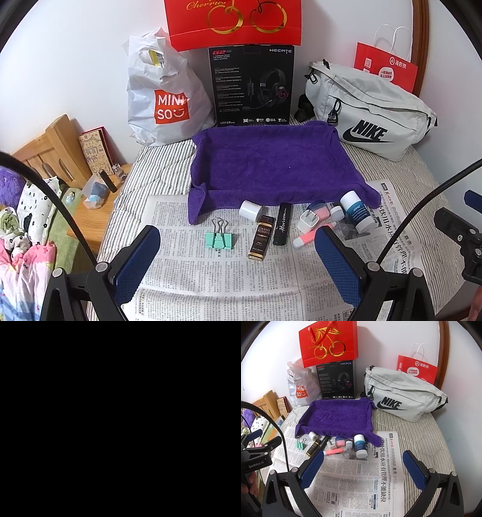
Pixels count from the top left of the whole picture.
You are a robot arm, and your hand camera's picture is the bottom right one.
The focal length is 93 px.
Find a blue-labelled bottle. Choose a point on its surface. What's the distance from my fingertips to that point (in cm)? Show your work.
Where the fingertips would meet: pixel (364, 449), depth ≈ 12.9 cm
Blue-labelled bottle: pixel (360, 446), depth ≈ 28.2 cm
Ahead = object depth - fingertip depth = 28.2 - 12.9 = 15.3 cm
Right of the fingertips ≈ -1.2 cm
Down from the fingertips ≈ 3.3 cm
Total distance = sqrt(ahead^2 + right^2 + down^2) = sqrt(15.3^2 + (-1.2)^2 + 3.3^2) = 15.7 cm
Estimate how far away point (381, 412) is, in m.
0.450
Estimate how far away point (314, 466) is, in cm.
7.8
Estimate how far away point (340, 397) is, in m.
0.531
